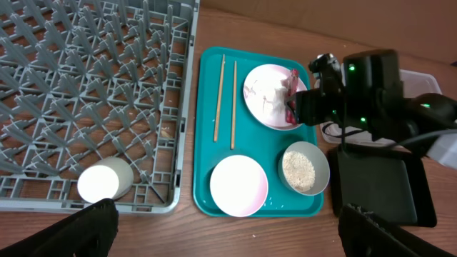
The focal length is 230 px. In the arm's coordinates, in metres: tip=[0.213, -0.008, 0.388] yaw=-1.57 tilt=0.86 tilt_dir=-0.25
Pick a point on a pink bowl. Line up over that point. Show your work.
Pink bowl: at (238, 183)
Where the gripper would land: (171, 215)
Gap right in the image ~ 0.128 m
Gap up in the image ~ 0.065 m
Image right, in the arm's axes = (cos(yaw), sin(yaw)) = (cos(-1.57), sin(-1.57)) = (0.001, -1.000)
Image up, in the arm's axes = (-sin(yaw), cos(yaw)) = (1.000, 0.001)
Move = gap right * image right + gap up * image up = 0.128 * (0.001, -1.000) + 0.065 * (1.000, 0.001) = (0.065, -0.128) m
Target = tip + move = (0.213, -0.008) + (0.065, -0.128) = (0.278, -0.136) m
Distance to move = sqrt(0.065**2 + (-0.128)**2) = 0.144 m
Lined up before moving (within 0.02 m)? 0.144 >= 0.02, so no
